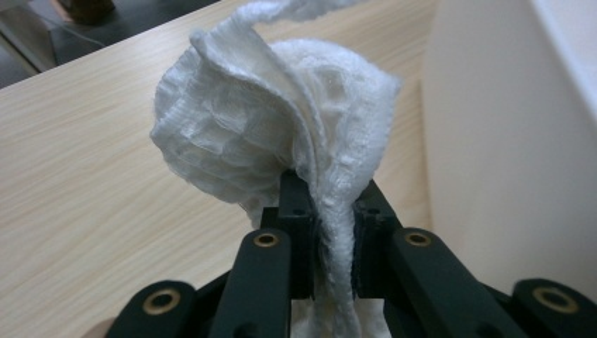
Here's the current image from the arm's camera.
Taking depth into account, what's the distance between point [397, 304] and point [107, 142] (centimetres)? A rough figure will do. 30
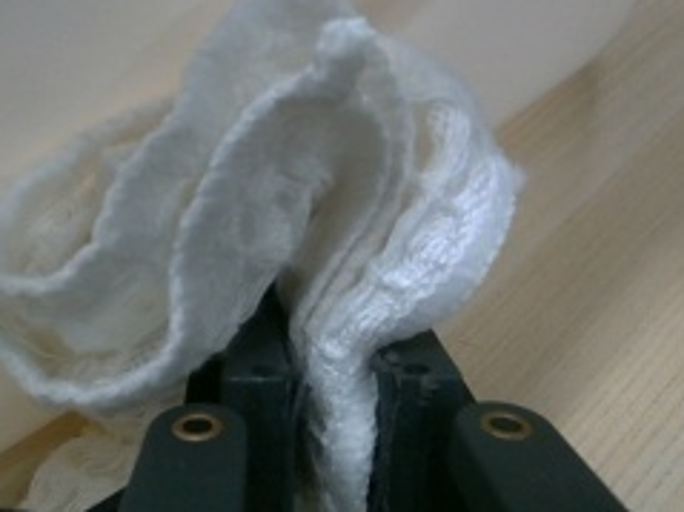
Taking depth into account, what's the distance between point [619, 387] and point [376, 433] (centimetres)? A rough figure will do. 8
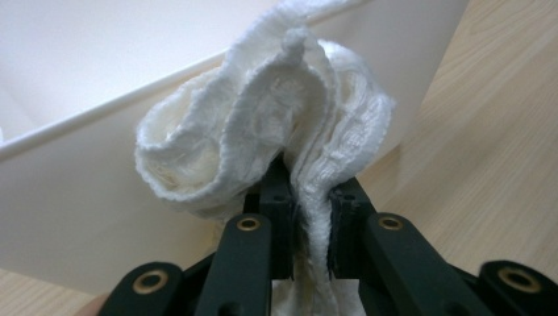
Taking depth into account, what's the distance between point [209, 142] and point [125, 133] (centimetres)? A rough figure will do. 2
